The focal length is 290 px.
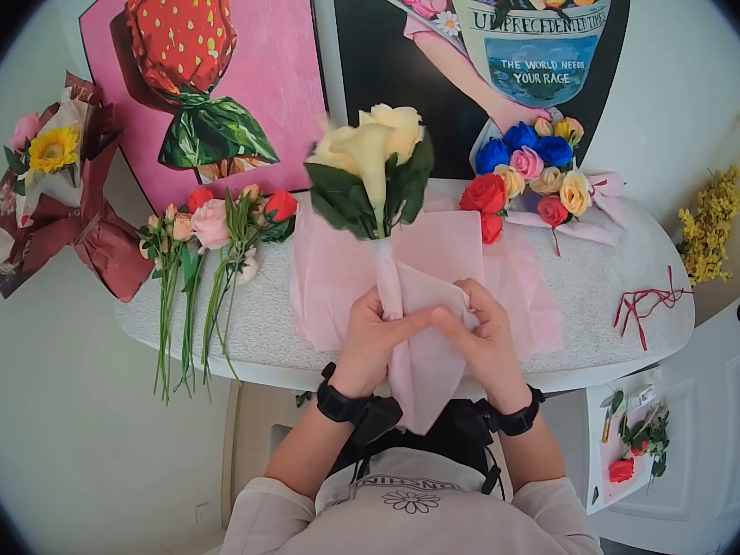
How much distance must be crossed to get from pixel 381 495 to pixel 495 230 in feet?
1.294

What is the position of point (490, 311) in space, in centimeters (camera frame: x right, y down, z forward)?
(11.0, 3.0, 24.2)

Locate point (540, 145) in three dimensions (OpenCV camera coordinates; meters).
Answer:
(0.271, -0.214, 0.361)

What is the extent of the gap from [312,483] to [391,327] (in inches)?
9.30

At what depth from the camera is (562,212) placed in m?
0.380

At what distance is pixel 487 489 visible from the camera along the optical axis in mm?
376

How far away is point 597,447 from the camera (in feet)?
1.567

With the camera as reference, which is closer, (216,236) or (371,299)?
(371,299)

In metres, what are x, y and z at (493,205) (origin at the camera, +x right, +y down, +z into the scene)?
(0.181, -0.107, 0.381)

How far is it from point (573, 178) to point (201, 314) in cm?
64.9

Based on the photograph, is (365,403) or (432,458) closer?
(365,403)

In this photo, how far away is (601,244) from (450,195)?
327 millimetres

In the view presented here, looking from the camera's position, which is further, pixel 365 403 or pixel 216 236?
pixel 216 236

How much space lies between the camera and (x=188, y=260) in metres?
0.427

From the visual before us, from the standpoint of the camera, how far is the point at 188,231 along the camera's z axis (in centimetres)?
41.1

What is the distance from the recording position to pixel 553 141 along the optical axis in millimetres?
339

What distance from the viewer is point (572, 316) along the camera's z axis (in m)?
0.358

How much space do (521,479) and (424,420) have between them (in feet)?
0.561

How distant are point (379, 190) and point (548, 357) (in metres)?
0.325

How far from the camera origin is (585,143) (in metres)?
0.369

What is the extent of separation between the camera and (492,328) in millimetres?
242
